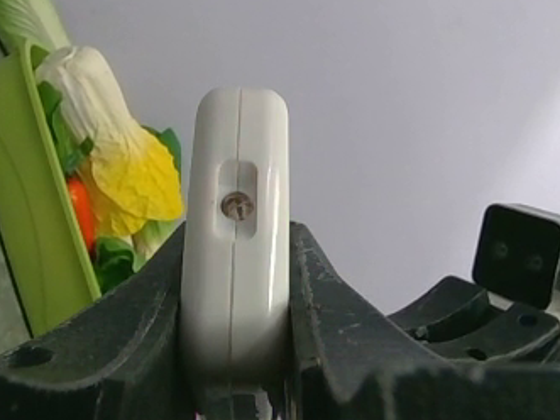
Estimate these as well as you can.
**From where the camera stands, is the white remote seen at column 237, row 204 or the surface at column 432, row 244 closer?**
white remote seen at column 237, row 204

**How far off is the surface at column 27, row 60 from whoever took this picture in centimetres? Roughly is fine. Leave out the unit.**
62

**Tell me the distance between the camera and the surface at column 219, row 329. Use centimetres. Roughly is fine. Leave out the unit.**
10

**How far are the surface at column 51, row 254 and the surface at column 418, row 371 from each other in centimetres? Roughly is fine. Leave out the unit.**
61

**From this vantage point, how far off is the surface at column 266, row 239 in centimetres? Roughly is fine. Leave out the unit.**
10

**Tell me the distance from the viewpoint to the surface at column 418, row 371. Use centimetres. Roughly is fine. Leave out the unit.**
4

